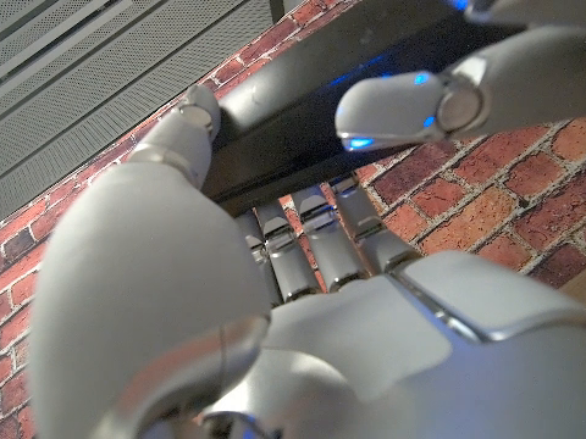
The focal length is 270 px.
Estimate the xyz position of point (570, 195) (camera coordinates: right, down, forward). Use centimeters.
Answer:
(46.7, -3.6, 54.3)

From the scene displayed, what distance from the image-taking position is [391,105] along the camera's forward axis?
0.080 meters

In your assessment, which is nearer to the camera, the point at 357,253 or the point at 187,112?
the point at 187,112

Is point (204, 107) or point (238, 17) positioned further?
point (238, 17)

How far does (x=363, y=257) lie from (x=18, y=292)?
2.699ft

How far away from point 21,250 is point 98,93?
87.6 centimetres

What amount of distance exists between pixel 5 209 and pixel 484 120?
6.131 feet

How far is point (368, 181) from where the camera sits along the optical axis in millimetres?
587

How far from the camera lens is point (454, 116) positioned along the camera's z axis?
0.081 meters

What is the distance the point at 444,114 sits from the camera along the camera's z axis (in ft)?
0.265

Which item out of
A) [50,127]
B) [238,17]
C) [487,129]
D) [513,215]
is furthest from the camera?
[238,17]

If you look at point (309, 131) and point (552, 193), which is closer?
point (309, 131)

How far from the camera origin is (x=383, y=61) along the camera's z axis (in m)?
0.097

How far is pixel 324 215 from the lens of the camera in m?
0.132

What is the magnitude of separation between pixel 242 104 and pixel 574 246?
626mm

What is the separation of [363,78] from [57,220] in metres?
0.816

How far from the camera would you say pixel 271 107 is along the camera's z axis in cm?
10.4

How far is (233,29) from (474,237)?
1426 mm

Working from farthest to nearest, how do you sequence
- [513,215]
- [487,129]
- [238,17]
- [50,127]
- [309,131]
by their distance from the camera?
1. [238,17]
2. [50,127]
3. [513,215]
4. [309,131]
5. [487,129]

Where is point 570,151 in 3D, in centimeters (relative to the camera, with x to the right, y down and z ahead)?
(48.8, -11.0, 57.0)

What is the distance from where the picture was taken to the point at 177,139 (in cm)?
8.4

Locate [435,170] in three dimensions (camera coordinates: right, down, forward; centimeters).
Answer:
(27.2, -8.8, 58.4)

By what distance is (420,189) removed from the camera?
573 millimetres
